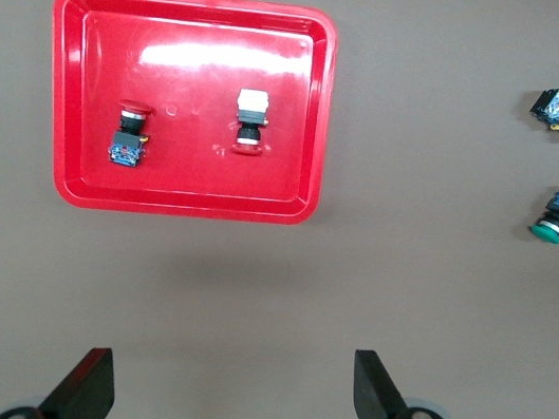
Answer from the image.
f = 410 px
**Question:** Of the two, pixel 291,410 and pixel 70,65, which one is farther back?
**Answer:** Farther: pixel 291,410

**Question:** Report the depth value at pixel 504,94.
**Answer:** Close to 550 mm.

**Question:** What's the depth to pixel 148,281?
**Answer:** Estimated at 558 mm.

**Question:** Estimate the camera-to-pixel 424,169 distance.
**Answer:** Pixel 424,169 sits about 561 mm away.

